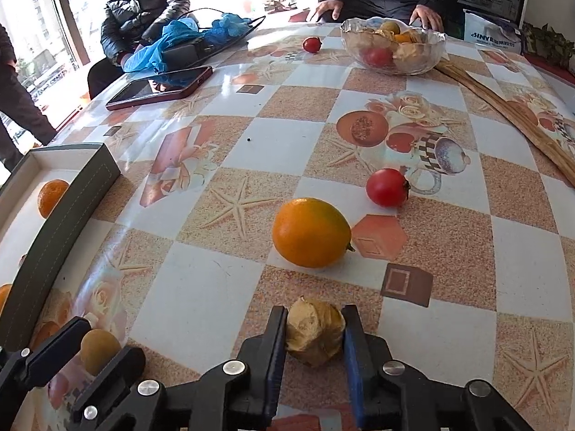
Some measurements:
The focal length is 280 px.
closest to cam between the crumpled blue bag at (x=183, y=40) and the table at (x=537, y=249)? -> The table is in front.
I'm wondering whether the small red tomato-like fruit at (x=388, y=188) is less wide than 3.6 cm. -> Yes
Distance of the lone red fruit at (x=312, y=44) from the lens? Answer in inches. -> About 12.0 in from the camera.
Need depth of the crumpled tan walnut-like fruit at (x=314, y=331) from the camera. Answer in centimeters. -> Depth: 10.0 cm.
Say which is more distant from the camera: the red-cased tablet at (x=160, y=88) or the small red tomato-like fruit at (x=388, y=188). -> That's the red-cased tablet.
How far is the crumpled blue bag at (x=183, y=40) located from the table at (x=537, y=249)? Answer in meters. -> About 0.490 m apart.
